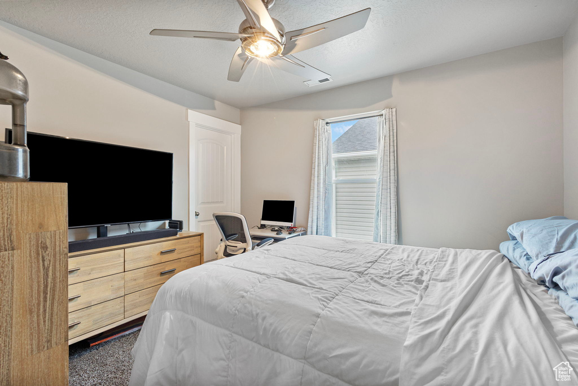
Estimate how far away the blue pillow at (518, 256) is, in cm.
161.5
